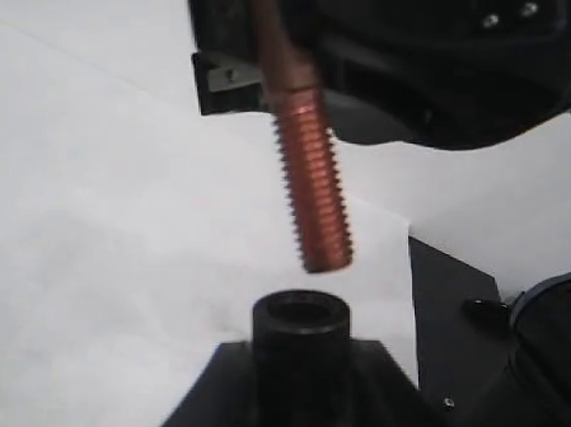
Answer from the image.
Operator: Which is nearer in depth, the copper bolt seen at (310, 188) or the spot at pixel (458, 186)?
Robot: the copper bolt seen at (310, 188)
Operator: Which is nearer in depth, the spot at pixel (262, 314) or the spot at pixel (168, 127)?
Robot: the spot at pixel (262, 314)
Operator: Which is nearer in depth, the black sleeve seen at (303, 393) or the spot at pixel (508, 257)?
Robot: the black sleeve seen at (303, 393)
